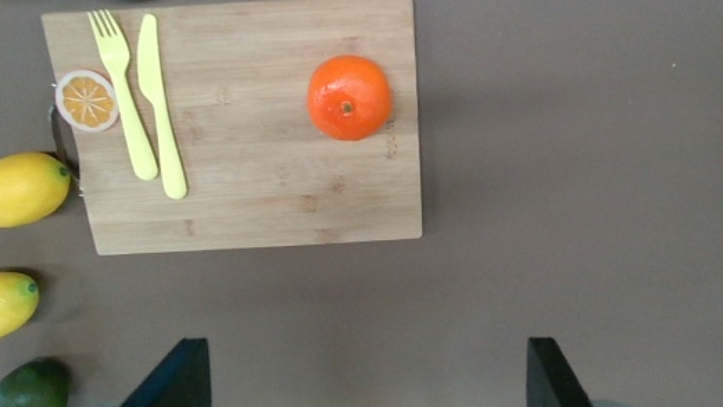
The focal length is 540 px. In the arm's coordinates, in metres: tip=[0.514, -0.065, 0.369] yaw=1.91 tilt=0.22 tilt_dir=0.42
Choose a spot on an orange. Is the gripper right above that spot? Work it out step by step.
Orange: pixel (349, 92)
Spot straight below the gripper: (383, 109)
Gap right in the image ≈ -0.028 m
Gap up in the image ≈ 0.017 m
Image right, in the arm's axes = (cos(yaw), sin(yaw)) = (cos(1.91), sin(1.91)) = (-0.333, 0.943)
Image up, in the arm's axes = (-sin(yaw), cos(yaw)) = (-0.943, -0.333)
Move = gap right × image right + gap up × image up = -0.028 × (-0.333, 0.943) + 0.017 × (-0.943, -0.333) = (-0.007, -0.032) m
Target = tip + move = (0.514, -0.065) + (-0.007, -0.032) = (0.507, -0.097) m
Distance to move = √((-0.007)² + (-0.032)²) = 0.033 m
Lined up (within 0.02 m)? 0.033 ≥ 0.02, so no
